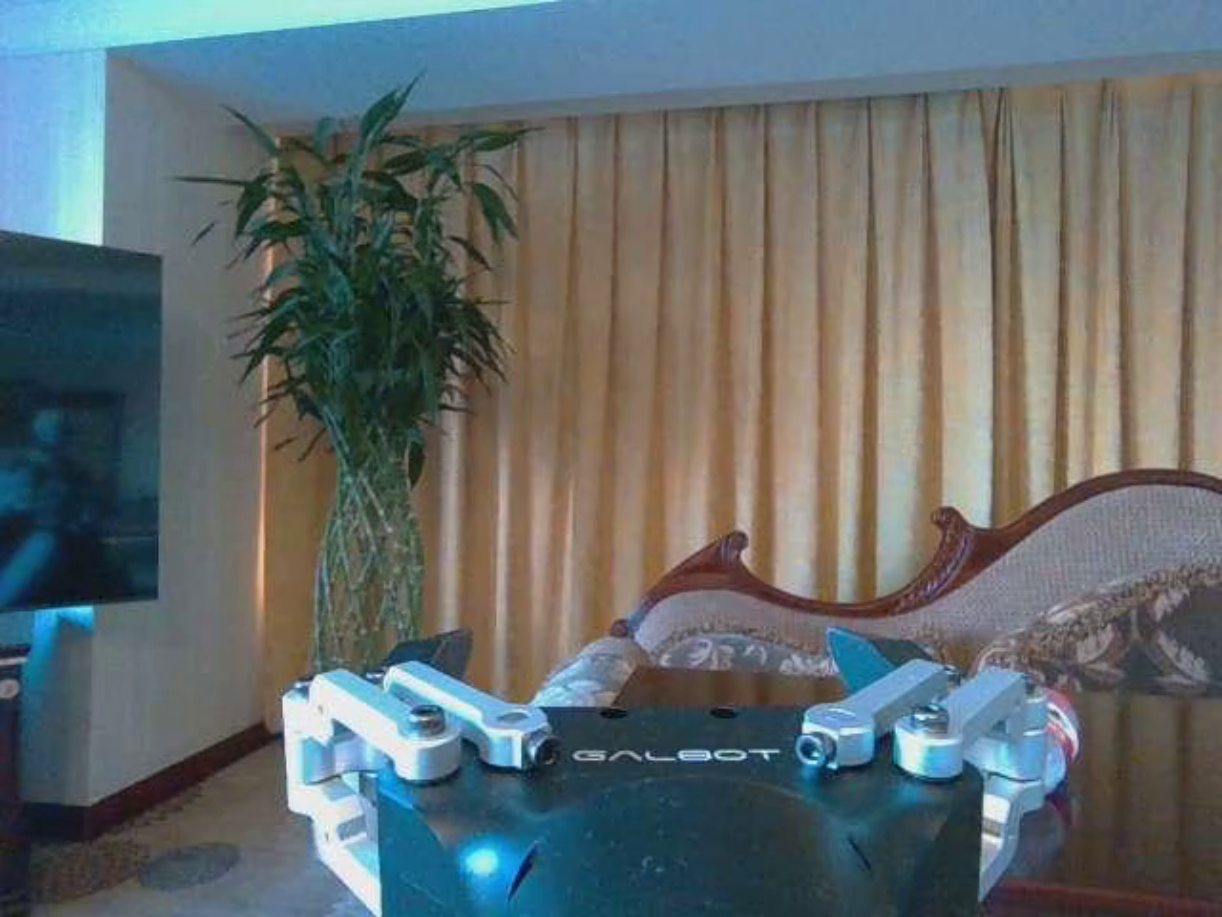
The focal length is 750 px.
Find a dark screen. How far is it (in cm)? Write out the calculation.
Location: (77, 421)
Edge pixels: (81, 243), (81, 604)
Size in pixels = 604 - 243 = 361 px
Real size: about 94.5 cm
Depth = focal length * real size / size in pixels = 750 * 94.5 / 361 = 196.3 cm
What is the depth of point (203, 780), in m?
2.531
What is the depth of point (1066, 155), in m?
2.490
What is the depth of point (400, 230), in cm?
225.6
